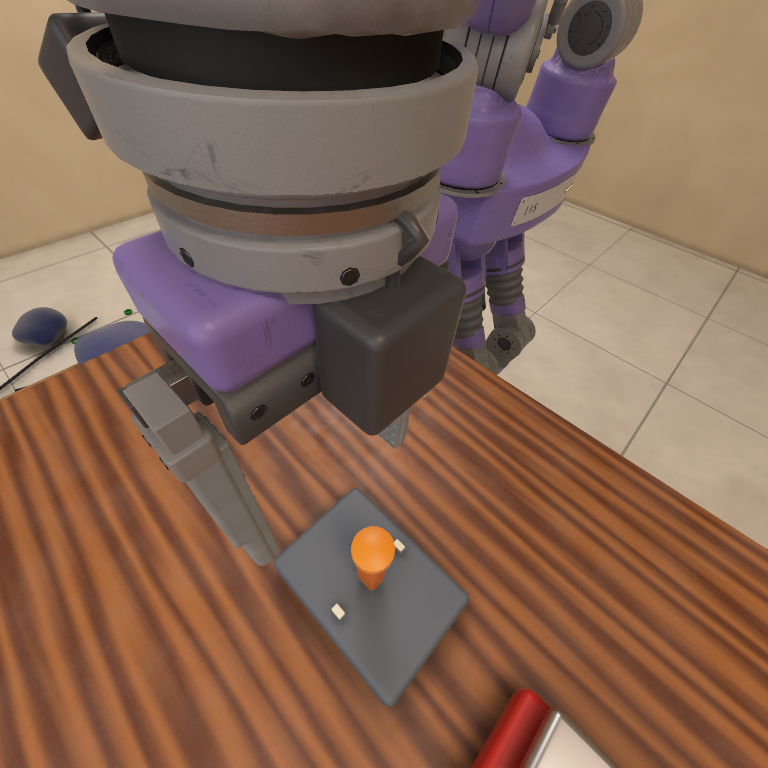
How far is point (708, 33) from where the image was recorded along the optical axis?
1.813 metres

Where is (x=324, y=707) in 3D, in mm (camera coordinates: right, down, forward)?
(-44, 237, 283)

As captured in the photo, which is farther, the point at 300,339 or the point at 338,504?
the point at 338,504

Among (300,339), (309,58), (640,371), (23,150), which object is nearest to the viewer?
(309,58)

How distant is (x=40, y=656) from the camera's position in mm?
293

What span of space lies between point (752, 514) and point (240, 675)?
157.4cm

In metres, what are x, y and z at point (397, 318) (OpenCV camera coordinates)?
(0.003, -0.013, 0.079)

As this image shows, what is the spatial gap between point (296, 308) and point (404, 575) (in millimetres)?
301

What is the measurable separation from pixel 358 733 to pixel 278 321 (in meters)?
0.326

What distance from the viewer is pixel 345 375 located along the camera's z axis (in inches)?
3.55

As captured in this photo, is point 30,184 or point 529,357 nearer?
point 529,357

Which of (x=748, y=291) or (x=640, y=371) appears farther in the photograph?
(x=748, y=291)

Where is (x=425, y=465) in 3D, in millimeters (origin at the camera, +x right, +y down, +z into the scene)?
(45, 88, 417)

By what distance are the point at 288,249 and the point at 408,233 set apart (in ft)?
0.073

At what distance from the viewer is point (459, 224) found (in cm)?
68.0

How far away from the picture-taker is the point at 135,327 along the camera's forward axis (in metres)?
1.428

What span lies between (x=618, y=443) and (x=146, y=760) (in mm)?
1475

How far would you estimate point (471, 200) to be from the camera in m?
0.639

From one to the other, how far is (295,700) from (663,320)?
2.145 meters

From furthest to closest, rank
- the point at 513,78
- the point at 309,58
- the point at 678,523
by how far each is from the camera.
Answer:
the point at 513,78 → the point at 678,523 → the point at 309,58

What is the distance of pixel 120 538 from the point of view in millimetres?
351

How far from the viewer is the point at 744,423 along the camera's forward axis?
144.8 centimetres

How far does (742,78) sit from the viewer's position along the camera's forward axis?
1.813m
